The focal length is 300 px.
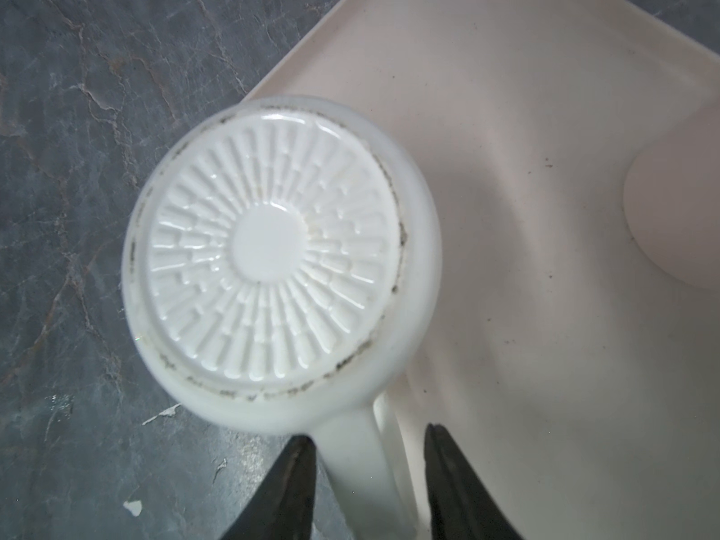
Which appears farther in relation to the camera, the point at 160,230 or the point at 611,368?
the point at 611,368

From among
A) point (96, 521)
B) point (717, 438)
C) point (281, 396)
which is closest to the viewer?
point (281, 396)

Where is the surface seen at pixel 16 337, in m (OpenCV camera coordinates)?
(-0.205, 0.038, 0.188)

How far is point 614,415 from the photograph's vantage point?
0.138m

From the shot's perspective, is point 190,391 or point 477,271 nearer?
point 190,391

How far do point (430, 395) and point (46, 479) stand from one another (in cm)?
21.2

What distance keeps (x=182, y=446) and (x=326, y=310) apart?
0.146 metres

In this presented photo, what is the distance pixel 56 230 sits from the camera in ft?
0.647

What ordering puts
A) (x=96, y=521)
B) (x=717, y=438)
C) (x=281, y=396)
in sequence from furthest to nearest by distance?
(x=96, y=521), (x=717, y=438), (x=281, y=396)

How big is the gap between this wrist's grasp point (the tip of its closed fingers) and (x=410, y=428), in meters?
0.063

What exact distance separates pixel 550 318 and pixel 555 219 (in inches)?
1.93

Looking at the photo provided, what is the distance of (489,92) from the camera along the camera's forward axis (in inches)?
6.83

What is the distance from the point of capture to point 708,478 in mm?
129

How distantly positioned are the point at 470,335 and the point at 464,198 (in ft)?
0.228

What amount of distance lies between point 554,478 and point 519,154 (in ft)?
0.502

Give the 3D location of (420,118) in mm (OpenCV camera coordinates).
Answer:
(36, -84, 176)

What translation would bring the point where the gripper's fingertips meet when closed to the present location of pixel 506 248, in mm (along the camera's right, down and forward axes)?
(76, -61, 62)

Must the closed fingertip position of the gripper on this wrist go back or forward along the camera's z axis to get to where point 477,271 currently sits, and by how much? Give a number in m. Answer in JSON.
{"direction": "forward", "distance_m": 0.062}

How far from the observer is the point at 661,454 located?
13.3 cm

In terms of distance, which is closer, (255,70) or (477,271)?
(477,271)

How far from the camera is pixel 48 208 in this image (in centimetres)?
20.1

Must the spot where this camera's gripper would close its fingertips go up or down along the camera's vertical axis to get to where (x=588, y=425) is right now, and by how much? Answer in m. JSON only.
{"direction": "down", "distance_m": 0.018}

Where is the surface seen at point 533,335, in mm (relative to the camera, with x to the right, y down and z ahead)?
(87, 30, 148)

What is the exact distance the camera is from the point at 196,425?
0.165 m

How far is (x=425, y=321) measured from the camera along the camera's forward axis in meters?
0.077

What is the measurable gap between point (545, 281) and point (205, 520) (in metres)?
0.207

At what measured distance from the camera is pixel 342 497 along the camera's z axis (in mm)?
76
